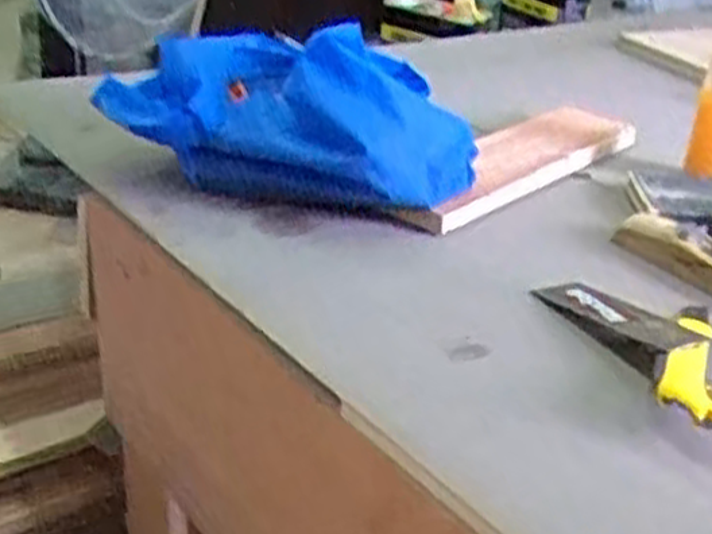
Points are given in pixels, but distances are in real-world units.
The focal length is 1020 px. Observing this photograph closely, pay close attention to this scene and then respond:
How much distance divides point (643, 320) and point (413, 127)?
0.251 metres

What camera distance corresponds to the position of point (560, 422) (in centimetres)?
59.6

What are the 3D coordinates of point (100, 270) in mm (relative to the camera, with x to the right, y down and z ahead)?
(-214, 3, 850)

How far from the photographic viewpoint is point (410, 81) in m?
0.837

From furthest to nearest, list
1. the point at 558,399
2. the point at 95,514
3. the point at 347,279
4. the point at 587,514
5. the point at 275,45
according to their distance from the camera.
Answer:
the point at 95,514, the point at 275,45, the point at 347,279, the point at 558,399, the point at 587,514

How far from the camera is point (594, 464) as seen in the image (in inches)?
22.21

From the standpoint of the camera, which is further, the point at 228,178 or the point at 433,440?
the point at 228,178

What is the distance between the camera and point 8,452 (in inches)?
42.15

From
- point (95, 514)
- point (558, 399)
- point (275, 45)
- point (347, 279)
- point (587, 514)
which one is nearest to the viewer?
point (587, 514)

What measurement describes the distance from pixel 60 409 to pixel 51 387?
0.026m

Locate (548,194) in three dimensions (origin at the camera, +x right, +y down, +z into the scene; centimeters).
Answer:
(16.5, -6.2, 87.9)

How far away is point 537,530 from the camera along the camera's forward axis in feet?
1.648

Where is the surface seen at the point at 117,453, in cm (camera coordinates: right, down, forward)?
(-24.6, 19.3, 105.2)

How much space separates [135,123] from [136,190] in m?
0.053

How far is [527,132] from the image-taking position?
3.226ft

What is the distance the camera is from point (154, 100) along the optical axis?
78.5 cm

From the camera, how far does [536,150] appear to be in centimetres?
94.3

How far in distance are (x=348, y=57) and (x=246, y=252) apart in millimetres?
164

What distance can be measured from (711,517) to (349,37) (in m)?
0.421

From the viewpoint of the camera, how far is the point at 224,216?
779 mm

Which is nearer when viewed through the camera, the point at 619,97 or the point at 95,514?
the point at 95,514

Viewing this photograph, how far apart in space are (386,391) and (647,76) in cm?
83.7

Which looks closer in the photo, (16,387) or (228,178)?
(228,178)
